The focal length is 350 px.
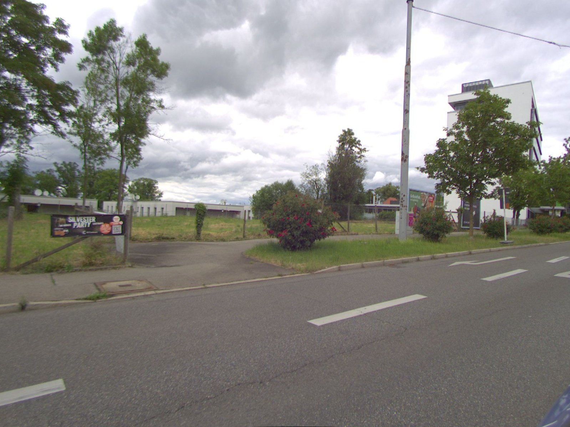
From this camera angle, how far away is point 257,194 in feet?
159

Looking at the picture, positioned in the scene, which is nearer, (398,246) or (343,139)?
(398,246)

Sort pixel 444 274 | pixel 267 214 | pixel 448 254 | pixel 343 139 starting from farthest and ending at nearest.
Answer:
pixel 343 139 > pixel 448 254 > pixel 267 214 > pixel 444 274

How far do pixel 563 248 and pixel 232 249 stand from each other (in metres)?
17.1

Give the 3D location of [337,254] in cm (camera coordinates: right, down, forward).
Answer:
(161, 122, 1087)

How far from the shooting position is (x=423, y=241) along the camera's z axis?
15.6m

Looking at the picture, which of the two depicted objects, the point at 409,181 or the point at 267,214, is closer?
the point at 267,214

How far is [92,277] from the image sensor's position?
7.57 meters

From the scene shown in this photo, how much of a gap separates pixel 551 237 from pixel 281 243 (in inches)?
939

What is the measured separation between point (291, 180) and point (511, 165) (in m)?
32.9

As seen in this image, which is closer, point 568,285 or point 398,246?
point 568,285

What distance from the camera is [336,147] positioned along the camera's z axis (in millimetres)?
55858

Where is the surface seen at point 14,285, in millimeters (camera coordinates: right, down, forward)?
(-4837, 1252, 6541)

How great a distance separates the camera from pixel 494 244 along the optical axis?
1727 cm

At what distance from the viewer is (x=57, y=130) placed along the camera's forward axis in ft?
84.6

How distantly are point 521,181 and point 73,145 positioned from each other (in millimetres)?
49760

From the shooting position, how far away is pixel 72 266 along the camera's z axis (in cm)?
802

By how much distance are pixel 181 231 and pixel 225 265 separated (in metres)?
8.26

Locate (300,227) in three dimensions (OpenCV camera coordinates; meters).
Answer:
(0.53, 0.45, 11.52)

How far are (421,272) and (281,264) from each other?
150 inches

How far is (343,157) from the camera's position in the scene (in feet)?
171

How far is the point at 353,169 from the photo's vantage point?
58.4m

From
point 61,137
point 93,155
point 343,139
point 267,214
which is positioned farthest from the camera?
point 343,139
